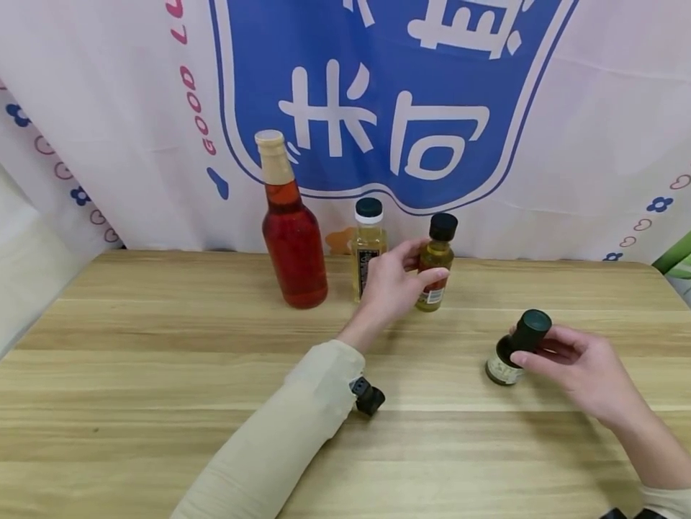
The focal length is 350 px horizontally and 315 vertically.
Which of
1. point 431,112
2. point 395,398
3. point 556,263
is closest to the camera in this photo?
point 431,112

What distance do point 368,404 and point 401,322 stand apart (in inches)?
6.45

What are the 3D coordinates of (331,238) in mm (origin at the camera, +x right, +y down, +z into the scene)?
(-23, -40, 610)

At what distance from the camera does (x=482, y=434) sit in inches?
15.44

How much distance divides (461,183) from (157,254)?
537 millimetres

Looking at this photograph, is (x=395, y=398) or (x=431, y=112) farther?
(x=395, y=398)

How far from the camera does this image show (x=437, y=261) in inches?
17.68

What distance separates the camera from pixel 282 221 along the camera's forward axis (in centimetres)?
43.2

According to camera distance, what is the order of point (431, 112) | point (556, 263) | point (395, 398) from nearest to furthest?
point (431, 112)
point (395, 398)
point (556, 263)

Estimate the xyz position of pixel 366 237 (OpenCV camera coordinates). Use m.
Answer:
(0.028, -0.032, 0.447)

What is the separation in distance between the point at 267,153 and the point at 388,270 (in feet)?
0.62

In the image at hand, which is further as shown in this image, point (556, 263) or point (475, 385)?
point (556, 263)

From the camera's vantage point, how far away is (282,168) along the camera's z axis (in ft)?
1.24

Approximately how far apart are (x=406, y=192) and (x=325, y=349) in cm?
26.8

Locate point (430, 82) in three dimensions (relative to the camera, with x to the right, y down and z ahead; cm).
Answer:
(9.0, -20.9, 35.9)

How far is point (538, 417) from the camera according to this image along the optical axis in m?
0.40

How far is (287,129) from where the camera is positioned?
1.462 feet

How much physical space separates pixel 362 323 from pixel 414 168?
0.23m

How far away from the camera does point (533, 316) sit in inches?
13.85

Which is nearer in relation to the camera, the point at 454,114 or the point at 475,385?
the point at 454,114

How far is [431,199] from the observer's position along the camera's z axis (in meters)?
0.50

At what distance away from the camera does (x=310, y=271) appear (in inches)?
19.50

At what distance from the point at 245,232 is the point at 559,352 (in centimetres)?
51.0
